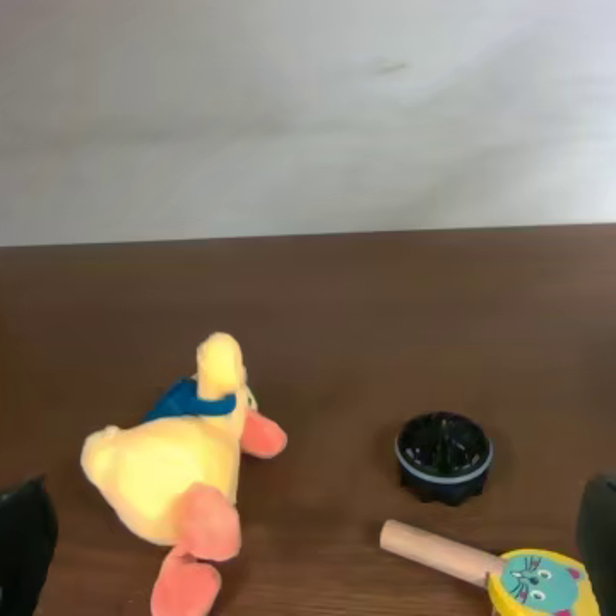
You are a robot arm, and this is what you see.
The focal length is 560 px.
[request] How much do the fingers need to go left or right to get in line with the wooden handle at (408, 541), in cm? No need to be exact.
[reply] right by 4 cm
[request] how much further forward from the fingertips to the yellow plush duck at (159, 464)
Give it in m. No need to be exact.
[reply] 0.14 m
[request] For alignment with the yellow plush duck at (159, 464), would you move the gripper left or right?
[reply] left
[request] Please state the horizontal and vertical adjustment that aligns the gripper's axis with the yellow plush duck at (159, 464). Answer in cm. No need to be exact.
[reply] left by 8 cm and down by 11 cm
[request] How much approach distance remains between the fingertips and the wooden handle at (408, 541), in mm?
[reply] 121 mm
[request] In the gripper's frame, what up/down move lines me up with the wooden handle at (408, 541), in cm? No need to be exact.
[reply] down by 15 cm
